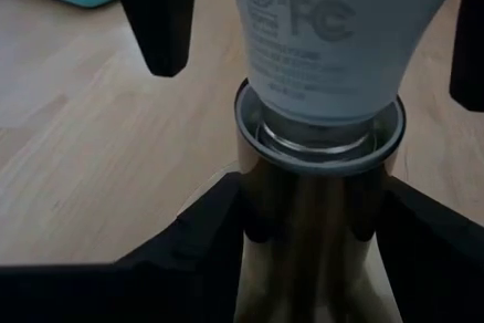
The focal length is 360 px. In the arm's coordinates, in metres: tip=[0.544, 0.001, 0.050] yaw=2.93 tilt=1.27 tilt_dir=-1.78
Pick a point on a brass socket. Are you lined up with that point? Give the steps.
Brass socket: pixel (315, 206)
Spot straight below the gripper: (301, 277)
Gap right in the image ≈ -0.001 m
Gap up in the image ≈ -0.023 m, after correcting for the viewing angle (in raw pixels, the point is above the landing spot)
Image right, in the arm's axes = (cos(yaw), sin(yaw)) = (cos(2.93), sin(2.93)) = (-0.978, 0.210)
Image up, in the arm's axes = (-sin(yaw), cos(yaw)) = (-0.210, -0.978)
Move = gap right × image right + gap up × image up = -0.001 × (-0.978, 0.210) + (-0.023) × (-0.210, -0.978) = (0.006, 0.022) m
Target = tip + move = (0.544, 0.001) + (0.006, 0.022) = (0.550, 0.023) m
Length of the move = √(0.006² + 0.022²) = 0.023 m
Lined up (within 0.02 m)? 0.023 ≥ 0.02, so no
